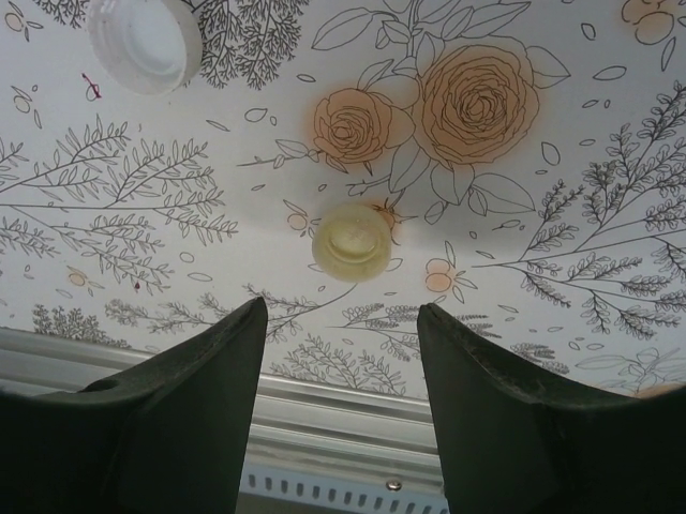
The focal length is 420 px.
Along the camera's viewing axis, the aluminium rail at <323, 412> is 24.0cm out.
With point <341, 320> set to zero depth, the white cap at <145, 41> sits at -6.1cm.
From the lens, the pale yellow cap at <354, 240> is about 16.9cm away.
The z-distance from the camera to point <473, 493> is 8.5cm.
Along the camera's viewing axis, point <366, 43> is 13.0cm out.
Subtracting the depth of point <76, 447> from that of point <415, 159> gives 9.9cm.
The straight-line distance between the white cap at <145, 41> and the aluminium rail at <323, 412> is 19.7cm.
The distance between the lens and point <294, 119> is 14.6cm.
